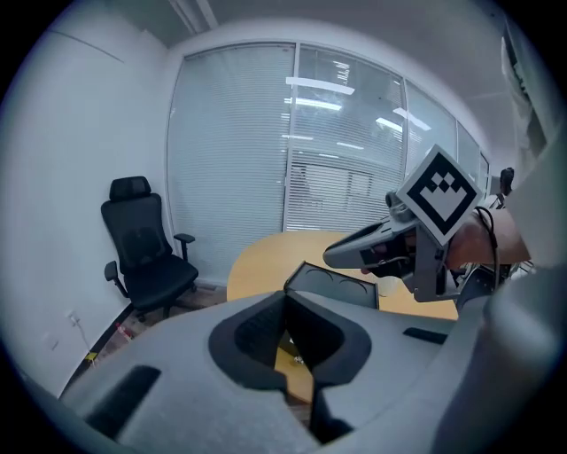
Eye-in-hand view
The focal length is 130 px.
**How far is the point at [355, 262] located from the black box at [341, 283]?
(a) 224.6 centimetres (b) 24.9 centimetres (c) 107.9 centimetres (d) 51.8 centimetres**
b

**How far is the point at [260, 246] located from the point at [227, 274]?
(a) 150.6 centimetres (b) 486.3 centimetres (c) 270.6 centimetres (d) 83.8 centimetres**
d

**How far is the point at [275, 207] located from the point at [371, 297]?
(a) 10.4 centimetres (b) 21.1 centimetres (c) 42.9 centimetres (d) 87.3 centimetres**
d

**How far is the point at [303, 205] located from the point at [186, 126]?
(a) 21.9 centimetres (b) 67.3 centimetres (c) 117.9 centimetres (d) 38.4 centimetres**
c

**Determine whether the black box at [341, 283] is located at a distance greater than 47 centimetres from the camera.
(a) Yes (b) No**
b

